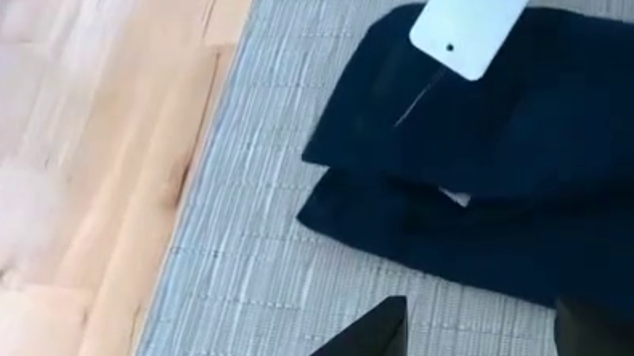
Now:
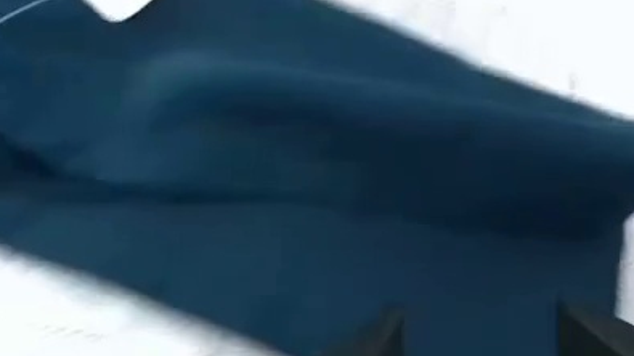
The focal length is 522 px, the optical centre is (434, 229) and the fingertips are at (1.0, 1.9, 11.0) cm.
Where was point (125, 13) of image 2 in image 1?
[481, 71]
